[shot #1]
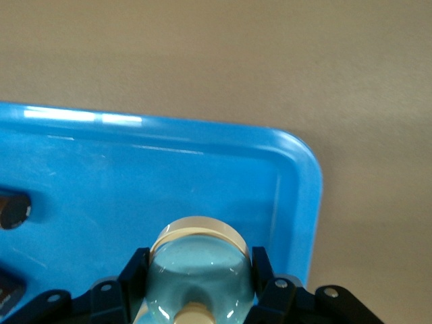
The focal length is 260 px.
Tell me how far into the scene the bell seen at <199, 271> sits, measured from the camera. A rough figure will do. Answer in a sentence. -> The depth at the bell seen at <199, 271> is 118 mm.
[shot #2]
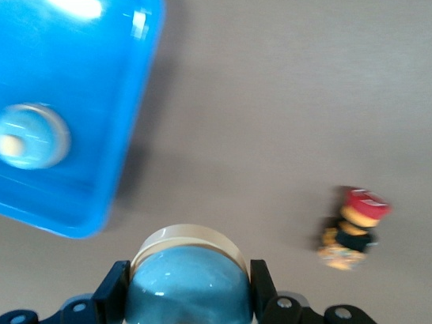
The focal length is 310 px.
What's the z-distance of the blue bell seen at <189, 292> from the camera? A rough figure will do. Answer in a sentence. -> The depth of the blue bell seen at <189, 292> is 118 mm.
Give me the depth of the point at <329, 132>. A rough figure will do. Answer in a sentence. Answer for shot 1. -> The distance from the camera to the point at <329, 132> is 188 mm.
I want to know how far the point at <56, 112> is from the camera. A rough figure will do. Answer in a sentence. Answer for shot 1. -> The z-distance from the camera to the point at <56, 112> is 175 mm.
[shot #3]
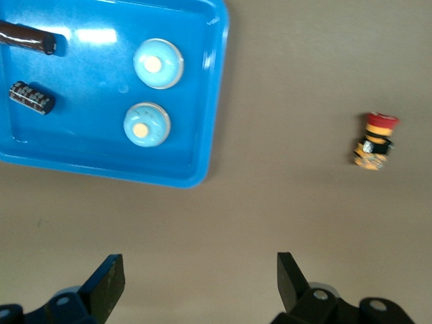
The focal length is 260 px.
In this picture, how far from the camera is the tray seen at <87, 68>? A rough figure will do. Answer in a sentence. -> From where the picture was taken, the tray seen at <87, 68> is about 366 mm away.
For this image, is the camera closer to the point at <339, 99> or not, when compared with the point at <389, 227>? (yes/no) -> yes
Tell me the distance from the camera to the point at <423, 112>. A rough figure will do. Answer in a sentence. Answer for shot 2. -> The distance between the lens and the point at <423, 112> is 281 mm.
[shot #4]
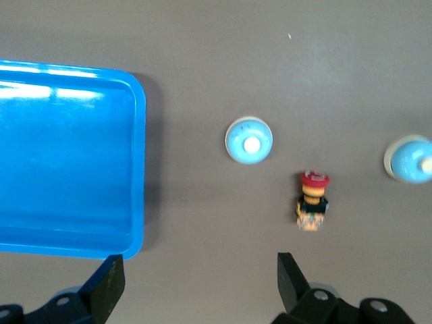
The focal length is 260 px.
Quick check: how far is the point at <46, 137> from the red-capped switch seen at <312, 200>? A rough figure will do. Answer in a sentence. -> distance from the point at <46, 137> to the red-capped switch seen at <312, 200> is roughly 379 mm
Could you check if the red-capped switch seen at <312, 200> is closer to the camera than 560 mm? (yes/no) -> yes
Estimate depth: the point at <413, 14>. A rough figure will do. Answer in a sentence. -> The point at <413, 14> is at a depth of 326 mm.
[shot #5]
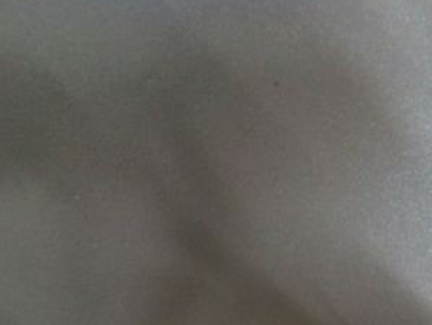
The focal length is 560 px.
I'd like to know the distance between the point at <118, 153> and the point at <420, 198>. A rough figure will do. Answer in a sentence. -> Taking depth into account, the point at <118, 153> and the point at <420, 198> are 77 mm apart.
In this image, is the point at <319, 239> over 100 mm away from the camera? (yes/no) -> yes
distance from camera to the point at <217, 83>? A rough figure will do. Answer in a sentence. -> The depth at the point at <217, 83> is 141 mm.
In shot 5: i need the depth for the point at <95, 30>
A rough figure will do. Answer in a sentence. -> The camera sees the point at <95, 30> at a depth of 145 mm.
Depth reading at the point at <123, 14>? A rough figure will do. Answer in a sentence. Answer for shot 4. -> The point at <123, 14> lies at roughly 327 mm from the camera.
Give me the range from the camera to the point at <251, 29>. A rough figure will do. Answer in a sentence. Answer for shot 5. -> The z-distance from the camera to the point at <251, 29> is 138 mm.
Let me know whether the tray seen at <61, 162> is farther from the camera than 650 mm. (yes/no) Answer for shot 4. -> no
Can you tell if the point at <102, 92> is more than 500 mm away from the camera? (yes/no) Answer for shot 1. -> no
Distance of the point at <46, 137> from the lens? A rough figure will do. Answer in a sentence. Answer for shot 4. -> The depth of the point at <46, 137> is 362 mm.
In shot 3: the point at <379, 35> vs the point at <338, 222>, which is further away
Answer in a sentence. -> Between the point at <379, 35> and the point at <338, 222>, the one lying at greater depth is the point at <338, 222>.
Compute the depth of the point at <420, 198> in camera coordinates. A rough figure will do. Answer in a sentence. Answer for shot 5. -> The point at <420, 198> appears at a camera distance of 135 mm.
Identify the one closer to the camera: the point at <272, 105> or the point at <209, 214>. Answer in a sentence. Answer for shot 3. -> In the comparison between the point at <272, 105> and the point at <209, 214>, the closer to the camera is the point at <272, 105>.
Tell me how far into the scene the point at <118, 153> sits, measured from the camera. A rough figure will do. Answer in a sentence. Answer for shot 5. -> The point at <118, 153> sits 147 mm from the camera.
